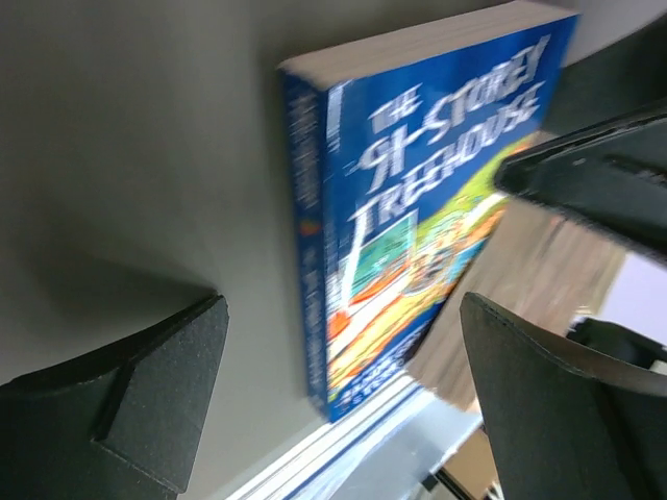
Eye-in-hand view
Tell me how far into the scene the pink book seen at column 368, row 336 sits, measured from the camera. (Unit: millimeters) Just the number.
not visible
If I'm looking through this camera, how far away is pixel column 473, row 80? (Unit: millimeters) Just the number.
140
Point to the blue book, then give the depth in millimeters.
column 417, row 208, 163 mm
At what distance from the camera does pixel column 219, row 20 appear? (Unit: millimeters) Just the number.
97
